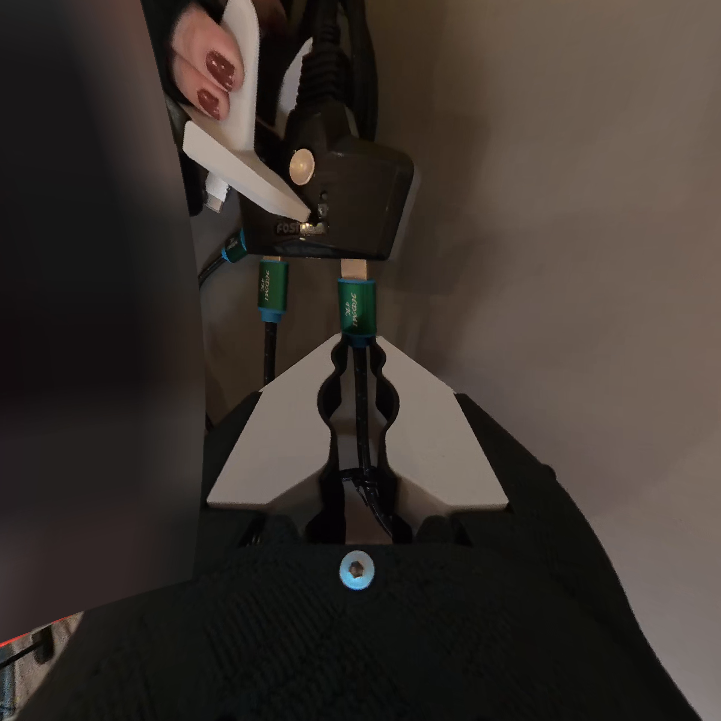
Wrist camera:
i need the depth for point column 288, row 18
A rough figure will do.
approximately 14 cm

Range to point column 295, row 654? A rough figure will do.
approximately 4 cm

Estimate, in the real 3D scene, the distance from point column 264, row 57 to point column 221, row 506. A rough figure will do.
approximately 20 cm

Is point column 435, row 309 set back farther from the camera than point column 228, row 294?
no

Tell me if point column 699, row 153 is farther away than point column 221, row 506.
yes

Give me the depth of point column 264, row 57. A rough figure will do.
approximately 15 cm

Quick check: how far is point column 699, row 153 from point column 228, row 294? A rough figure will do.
approximately 28 cm

